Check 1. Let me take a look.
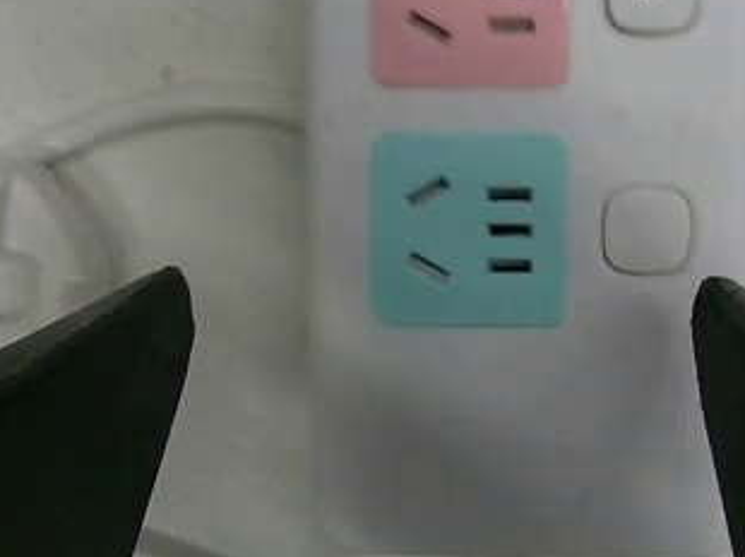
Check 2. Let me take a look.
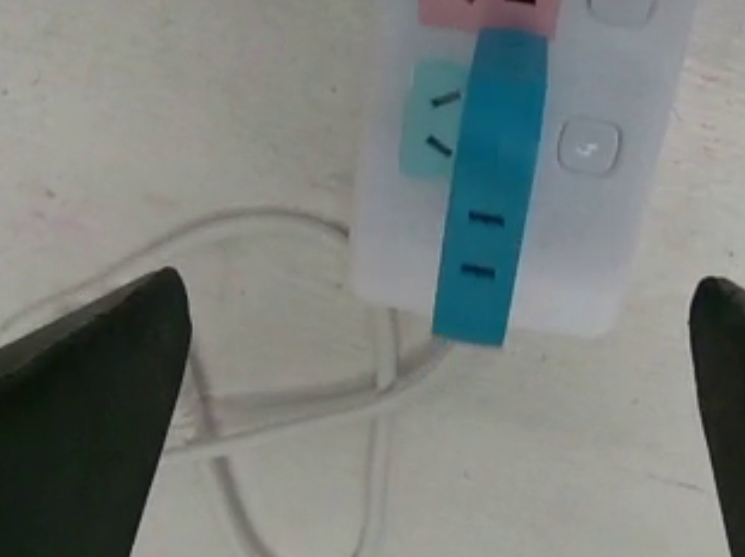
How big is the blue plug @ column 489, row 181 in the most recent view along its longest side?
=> About 7.4 cm
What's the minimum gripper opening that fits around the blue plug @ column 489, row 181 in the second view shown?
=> About 1.6 cm
